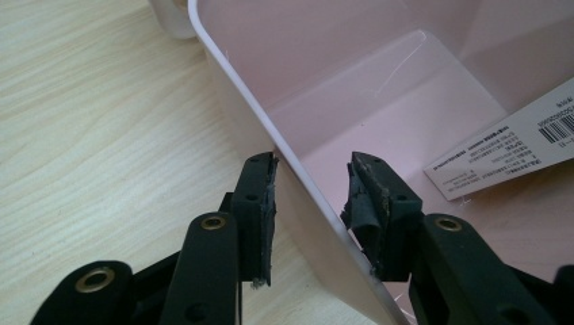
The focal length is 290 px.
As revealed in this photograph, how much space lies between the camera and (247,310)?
187 mm

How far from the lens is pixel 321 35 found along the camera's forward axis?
0.682 ft

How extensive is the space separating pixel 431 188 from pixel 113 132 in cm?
24.2

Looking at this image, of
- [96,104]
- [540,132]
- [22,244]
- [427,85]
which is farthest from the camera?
[427,85]

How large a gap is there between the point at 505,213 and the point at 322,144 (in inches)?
5.81

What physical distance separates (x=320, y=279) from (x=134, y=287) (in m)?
0.15

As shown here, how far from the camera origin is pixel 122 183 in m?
0.20

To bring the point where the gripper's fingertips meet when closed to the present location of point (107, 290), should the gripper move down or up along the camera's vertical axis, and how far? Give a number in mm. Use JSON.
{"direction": "down", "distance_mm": 17}

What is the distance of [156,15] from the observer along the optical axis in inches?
8.92

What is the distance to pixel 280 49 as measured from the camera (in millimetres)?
193

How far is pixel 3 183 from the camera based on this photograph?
19.9cm

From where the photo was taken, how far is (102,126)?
0.710ft

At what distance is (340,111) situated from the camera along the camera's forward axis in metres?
0.23

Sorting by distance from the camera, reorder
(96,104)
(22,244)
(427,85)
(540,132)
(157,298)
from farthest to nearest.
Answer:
(427,85)
(96,104)
(22,244)
(540,132)
(157,298)

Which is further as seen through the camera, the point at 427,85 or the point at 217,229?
the point at 427,85

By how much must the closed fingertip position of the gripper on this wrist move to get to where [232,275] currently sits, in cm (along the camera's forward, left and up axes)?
(-5.8, 2.0, -1.4)

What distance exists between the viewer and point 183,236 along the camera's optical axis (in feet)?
0.65

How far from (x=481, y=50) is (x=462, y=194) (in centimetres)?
12.8

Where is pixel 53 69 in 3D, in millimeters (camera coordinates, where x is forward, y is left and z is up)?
(228, 182, 73)

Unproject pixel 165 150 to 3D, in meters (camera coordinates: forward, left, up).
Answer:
(0.215, 0.089, 0.009)

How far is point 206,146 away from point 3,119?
0.15 m

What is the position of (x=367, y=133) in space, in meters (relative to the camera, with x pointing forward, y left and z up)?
(0.230, -0.063, 0.023)

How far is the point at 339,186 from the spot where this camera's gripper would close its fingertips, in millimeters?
106

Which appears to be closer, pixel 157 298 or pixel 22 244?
pixel 157 298

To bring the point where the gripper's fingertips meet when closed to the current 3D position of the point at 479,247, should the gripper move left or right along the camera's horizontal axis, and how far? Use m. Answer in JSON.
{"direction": "right", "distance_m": 0.031}

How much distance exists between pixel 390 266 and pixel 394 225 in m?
0.01

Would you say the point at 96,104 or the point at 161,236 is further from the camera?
the point at 96,104
